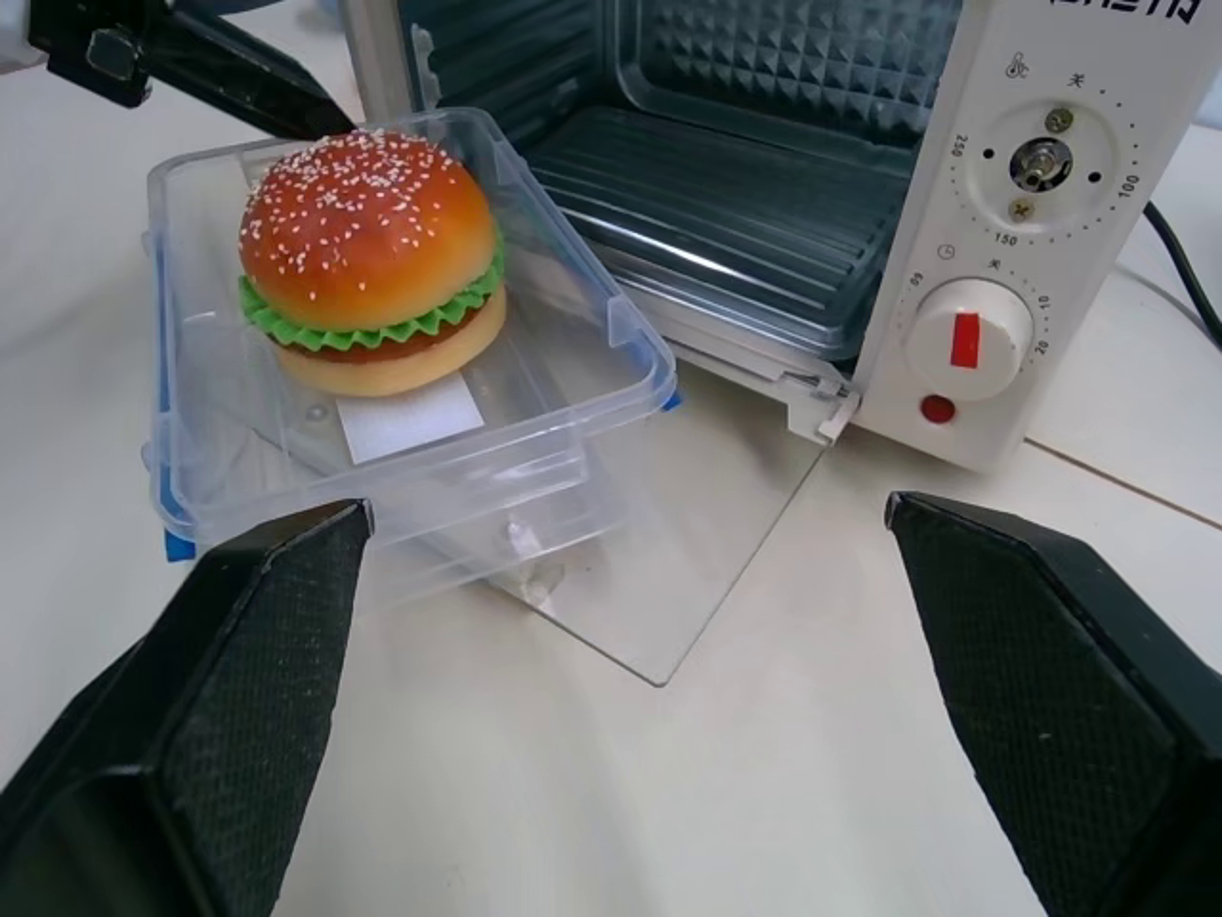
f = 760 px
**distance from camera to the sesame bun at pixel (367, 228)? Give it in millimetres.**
Somewhere near 237 millimetres.

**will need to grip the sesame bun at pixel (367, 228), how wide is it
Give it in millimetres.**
81 millimetres, roughly.

